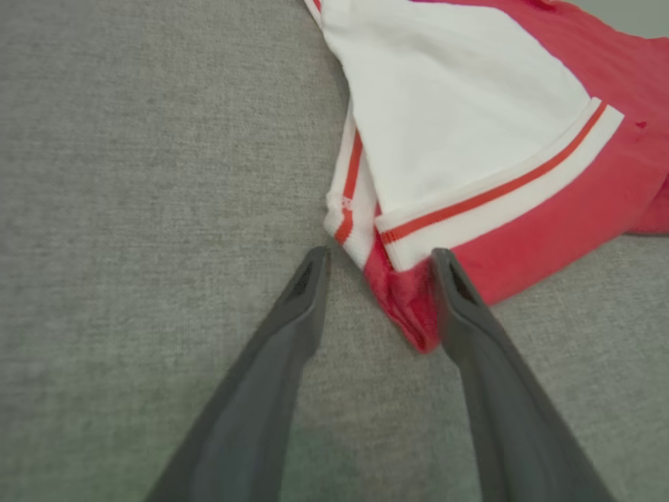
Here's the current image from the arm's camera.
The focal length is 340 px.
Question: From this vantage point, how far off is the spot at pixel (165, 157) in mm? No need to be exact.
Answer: About 107 mm.

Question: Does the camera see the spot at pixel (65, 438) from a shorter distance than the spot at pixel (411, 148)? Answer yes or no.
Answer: Yes.

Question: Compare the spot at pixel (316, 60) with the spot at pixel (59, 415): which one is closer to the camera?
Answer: The spot at pixel (59, 415).

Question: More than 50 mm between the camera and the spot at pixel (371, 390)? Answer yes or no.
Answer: Yes.

